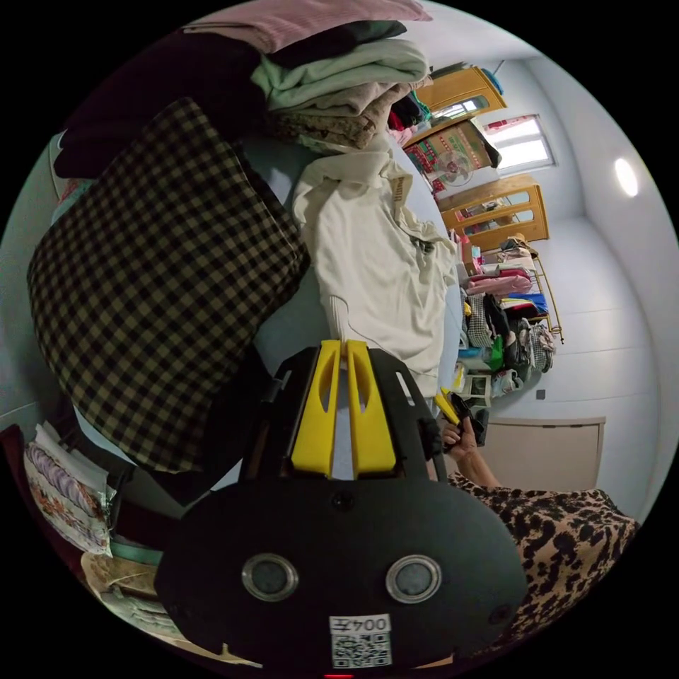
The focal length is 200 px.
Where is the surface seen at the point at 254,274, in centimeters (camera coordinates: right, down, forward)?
(-9.5, -7.8, 20.1)

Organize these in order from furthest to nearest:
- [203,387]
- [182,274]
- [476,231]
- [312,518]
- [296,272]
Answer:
[476,231]
[296,272]
[203,387]
[182,274]
[312,518]

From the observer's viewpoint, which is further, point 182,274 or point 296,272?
point 296,272

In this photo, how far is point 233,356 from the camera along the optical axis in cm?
21.2

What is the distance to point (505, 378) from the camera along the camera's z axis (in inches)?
69.48

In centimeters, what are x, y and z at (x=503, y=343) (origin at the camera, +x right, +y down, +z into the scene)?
(183.6, -2.9, 183.2)

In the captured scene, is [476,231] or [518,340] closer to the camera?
[518,340]

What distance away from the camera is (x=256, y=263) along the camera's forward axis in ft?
0.652

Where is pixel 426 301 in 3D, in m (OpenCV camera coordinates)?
(0.243, -0.126, 0.532)

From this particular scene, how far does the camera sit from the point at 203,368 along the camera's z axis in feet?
0.602

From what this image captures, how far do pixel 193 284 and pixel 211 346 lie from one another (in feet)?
0.214

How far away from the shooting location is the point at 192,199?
0.125 meters

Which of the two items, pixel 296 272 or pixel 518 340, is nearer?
pixel 296 272

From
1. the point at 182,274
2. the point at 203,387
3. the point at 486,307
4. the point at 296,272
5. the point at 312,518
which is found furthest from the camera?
the point at 486,307

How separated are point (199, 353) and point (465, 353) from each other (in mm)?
2349

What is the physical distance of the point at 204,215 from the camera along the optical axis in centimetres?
14.0

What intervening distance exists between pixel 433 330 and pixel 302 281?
40.5cm

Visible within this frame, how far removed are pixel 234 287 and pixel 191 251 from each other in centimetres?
5.8

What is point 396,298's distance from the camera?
44.9cm

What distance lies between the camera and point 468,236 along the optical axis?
2.990 m

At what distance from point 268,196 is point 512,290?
10.129ft

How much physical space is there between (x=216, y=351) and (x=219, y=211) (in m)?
0.145

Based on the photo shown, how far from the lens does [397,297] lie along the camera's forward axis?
452 mm
